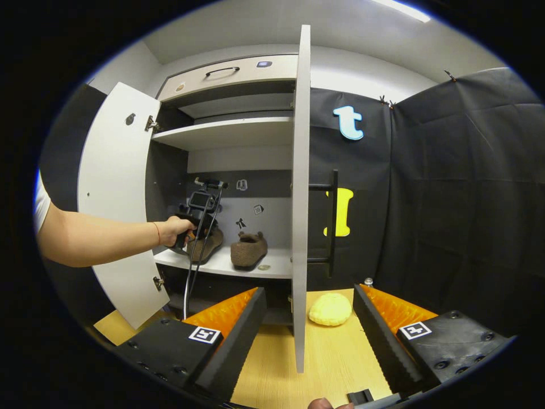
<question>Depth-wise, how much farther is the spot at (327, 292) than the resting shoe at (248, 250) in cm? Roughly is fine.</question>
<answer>40</answer>
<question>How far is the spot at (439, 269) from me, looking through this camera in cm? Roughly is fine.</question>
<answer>53</answer>
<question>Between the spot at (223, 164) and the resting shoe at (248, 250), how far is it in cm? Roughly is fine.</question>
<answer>44</answer>
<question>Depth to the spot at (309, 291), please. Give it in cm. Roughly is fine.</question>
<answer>104</answer>
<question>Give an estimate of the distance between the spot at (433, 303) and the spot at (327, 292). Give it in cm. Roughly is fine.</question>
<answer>61</answer>
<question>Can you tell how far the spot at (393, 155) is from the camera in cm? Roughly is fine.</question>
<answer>92</answer>
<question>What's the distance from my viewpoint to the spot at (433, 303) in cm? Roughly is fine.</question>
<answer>49</answer>
